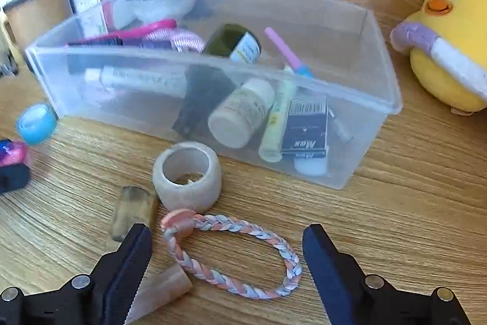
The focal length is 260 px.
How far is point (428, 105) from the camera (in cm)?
21.4
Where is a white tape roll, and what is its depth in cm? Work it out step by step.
Position in the image: (186, 158)
Opposite edges: (152, 174), (221, 178)
Apparent size = sqrt((221 - 152)**2 + (178 - 174)**2) = 69 px
True size ~ 3.7 cm
Distance = focal length * true size / apparent size = 260 * 3.7 / 69 = 13.9 cm
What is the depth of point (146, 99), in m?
0.158
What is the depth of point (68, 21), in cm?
18.1
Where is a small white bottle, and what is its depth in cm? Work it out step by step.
Position in the image: (239, 117)
Opposite edges: (228, 96), (259, 127)
Apparent size = sqrt((259 - 228)**2 + (127 - 96)**2) = 44 px
True size ~ 2.4 cm
Distance = focal length * true size / apparent size = 260 * 2.4 / 44 = 14.2 cm
